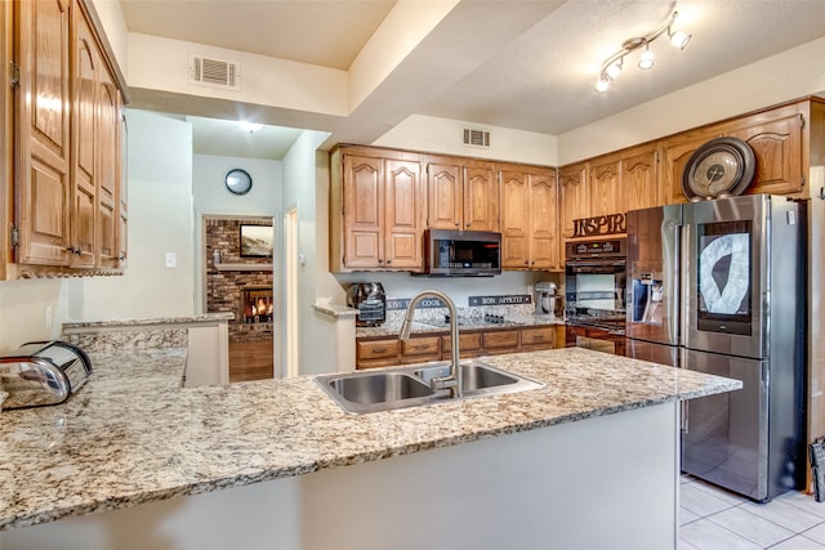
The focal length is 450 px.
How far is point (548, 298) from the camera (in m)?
4.500
